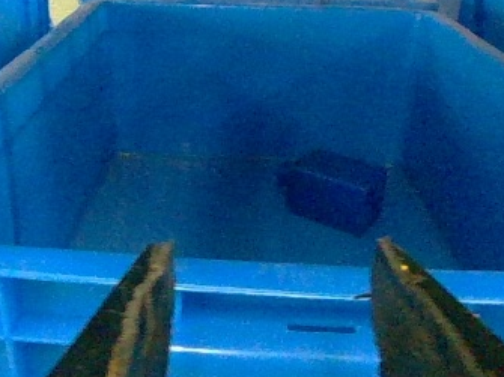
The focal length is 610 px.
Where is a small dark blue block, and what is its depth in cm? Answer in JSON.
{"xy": [334, 188], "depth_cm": 48.4}
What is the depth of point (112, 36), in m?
0.565
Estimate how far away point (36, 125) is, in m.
0.372
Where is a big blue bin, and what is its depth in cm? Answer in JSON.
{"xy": [221, 277], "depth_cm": 17.2}
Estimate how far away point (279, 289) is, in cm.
16.8
